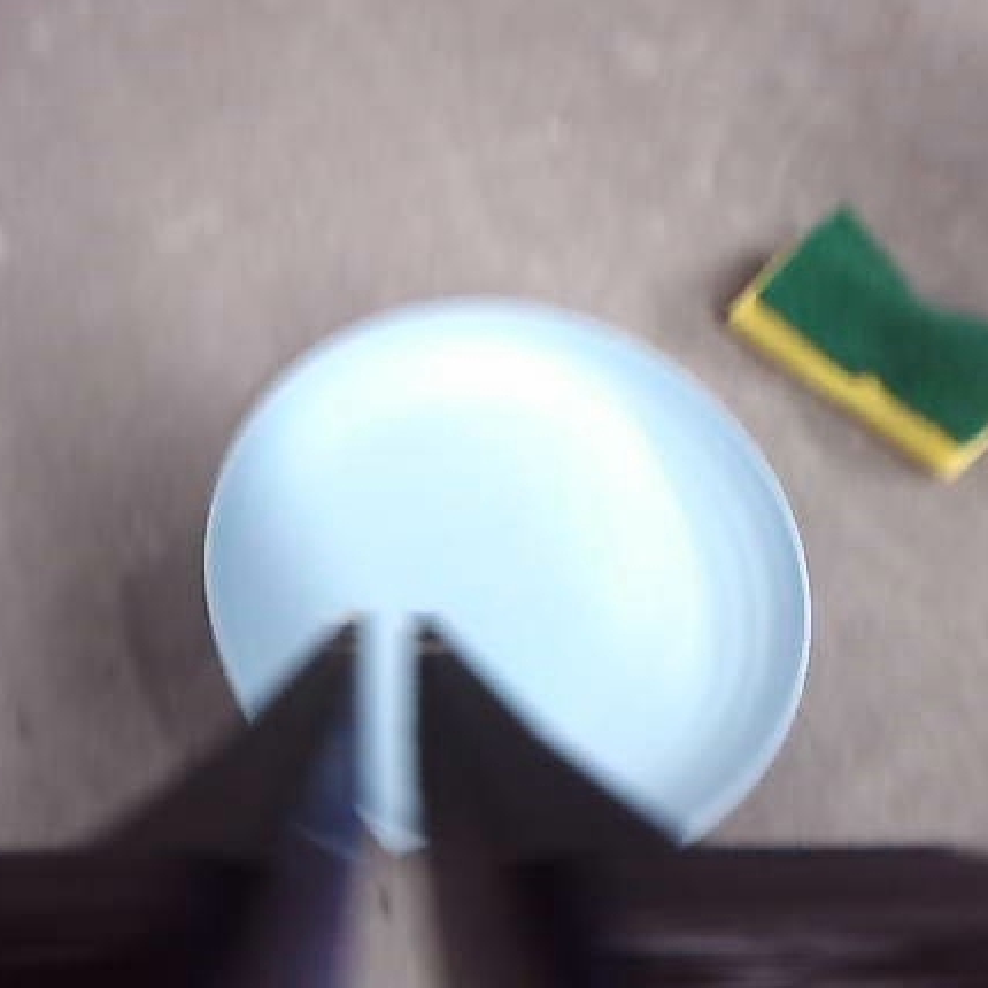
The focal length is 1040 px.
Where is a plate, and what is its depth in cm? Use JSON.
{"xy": [499, 469], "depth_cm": 38.5}
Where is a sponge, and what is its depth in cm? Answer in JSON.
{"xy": [934, 377], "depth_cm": 39.9}
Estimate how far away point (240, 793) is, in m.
0.086
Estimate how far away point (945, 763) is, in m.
0.346
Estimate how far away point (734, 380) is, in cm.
42.5
